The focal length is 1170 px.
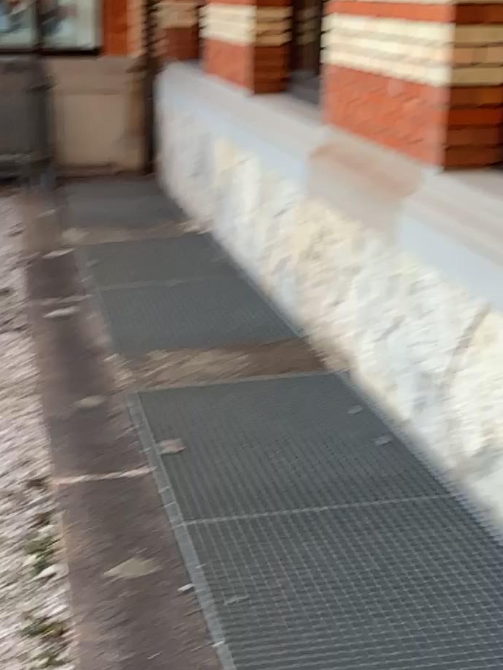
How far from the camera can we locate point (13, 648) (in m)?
2.94

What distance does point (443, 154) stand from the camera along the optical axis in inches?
178

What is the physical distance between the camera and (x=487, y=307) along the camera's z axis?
13.0 ft

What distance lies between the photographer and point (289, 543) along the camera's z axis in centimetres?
345

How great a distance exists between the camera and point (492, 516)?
357cm

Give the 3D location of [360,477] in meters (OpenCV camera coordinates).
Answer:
(0.36, 0.48, 3.89)

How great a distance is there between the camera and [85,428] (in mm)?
4377

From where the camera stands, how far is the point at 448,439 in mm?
4135

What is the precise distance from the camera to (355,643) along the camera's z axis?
2.94m

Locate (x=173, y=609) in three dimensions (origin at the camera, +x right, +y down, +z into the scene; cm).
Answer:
(-21, 74, 310)

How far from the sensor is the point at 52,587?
10.6 feet
